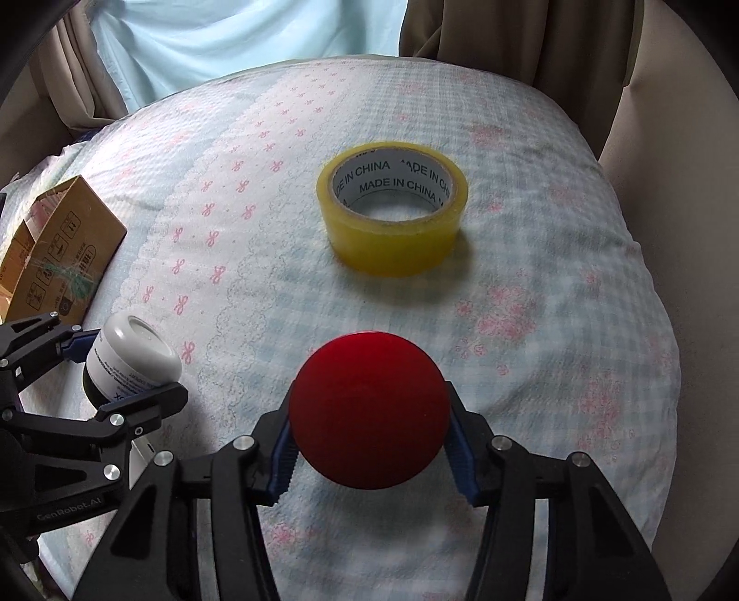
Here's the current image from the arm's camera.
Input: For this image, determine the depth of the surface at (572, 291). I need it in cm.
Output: 15.7 cm
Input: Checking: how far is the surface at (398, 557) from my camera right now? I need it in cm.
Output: 10.4 cm
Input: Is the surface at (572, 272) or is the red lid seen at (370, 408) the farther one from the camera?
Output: the surface at (572, 272)
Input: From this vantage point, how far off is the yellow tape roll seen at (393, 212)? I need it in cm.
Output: 19.2 cm
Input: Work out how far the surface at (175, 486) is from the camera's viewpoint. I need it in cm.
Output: 5.3 cm
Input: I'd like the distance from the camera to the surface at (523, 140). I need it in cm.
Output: 23.6 cm
